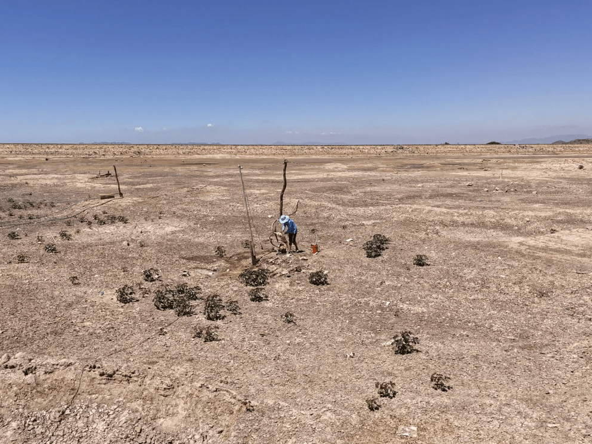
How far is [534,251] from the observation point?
505 inches

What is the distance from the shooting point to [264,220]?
1870 centimetres

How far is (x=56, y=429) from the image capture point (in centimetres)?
629

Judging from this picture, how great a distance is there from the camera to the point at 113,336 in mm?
8296

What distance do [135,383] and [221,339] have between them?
6.15 ft

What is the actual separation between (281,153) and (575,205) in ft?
198

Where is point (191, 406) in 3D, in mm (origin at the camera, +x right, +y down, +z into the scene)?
(-1791, 3153, 6425)

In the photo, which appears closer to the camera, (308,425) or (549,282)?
(308,425)

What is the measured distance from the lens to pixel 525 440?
5.31m

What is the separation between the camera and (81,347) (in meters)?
7.85

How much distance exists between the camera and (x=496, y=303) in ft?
31.1

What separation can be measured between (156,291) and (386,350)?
6287 millimetres

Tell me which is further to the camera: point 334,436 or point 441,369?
point 441,369

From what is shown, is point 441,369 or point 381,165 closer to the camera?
point 441,369

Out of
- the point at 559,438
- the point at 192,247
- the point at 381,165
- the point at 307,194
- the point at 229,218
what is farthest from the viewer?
the point at 381,165

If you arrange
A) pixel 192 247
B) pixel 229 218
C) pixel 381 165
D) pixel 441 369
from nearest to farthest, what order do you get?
pixel 441 369
pixel 192 247
pixel 229 218
pixel 381 165

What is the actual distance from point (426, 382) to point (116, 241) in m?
13.1

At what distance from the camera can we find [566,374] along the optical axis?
6.64m

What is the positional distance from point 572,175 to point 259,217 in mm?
27307

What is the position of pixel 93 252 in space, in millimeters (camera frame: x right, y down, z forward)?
(-7385, 1131, 13813)

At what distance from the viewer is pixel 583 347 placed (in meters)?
7.40

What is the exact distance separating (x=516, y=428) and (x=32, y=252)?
15406 mm

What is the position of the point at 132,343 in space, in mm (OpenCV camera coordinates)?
(-3465, 2583, 8016)
